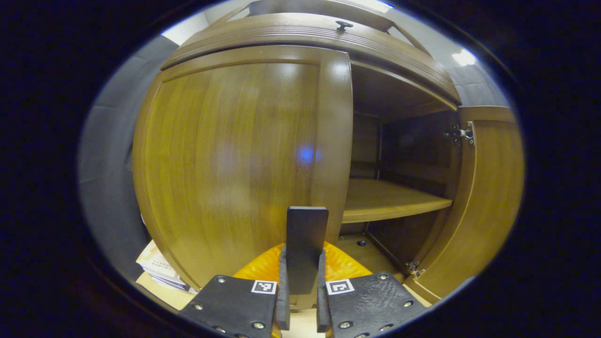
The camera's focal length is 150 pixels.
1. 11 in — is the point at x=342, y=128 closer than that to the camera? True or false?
true
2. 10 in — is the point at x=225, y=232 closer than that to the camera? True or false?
true
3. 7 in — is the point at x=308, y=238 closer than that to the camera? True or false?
true
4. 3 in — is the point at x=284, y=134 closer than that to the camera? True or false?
false
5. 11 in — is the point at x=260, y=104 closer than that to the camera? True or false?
true
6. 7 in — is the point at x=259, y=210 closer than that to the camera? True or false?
true
